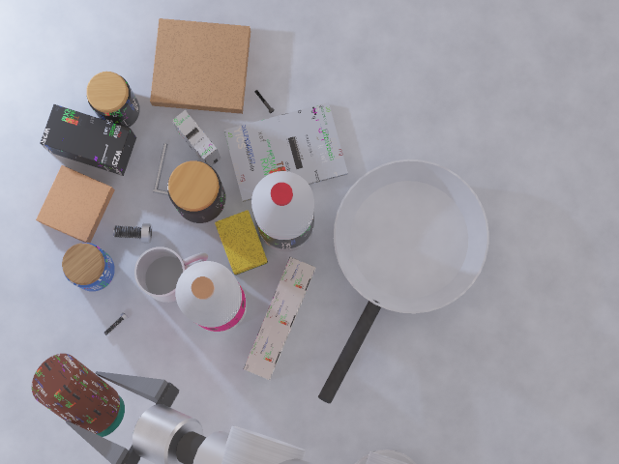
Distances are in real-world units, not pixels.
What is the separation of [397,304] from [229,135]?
37.4cm

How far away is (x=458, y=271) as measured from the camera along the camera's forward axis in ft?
6.70

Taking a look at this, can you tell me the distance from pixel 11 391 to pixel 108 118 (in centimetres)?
45.2

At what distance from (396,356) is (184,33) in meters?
0.61

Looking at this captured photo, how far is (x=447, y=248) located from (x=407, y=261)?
6.6cm

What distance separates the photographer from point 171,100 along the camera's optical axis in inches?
80.66

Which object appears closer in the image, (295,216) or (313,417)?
(295,216)

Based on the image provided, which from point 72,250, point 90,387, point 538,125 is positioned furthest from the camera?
point 538,125

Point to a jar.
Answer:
(88, 267)

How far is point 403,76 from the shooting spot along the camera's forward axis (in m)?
2.08

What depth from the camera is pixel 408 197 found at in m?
2.06

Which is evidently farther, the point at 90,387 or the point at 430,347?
the point at 430,347

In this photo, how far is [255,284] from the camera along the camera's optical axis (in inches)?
80.41

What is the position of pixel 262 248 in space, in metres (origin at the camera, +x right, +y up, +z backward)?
(-0.073, -0.026, -2.021)

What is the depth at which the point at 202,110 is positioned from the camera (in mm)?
2079

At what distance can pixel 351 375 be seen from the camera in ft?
6.64

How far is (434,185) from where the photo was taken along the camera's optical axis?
6.741 ft

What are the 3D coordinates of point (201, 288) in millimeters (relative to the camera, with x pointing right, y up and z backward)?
(-143, -75, -1730)
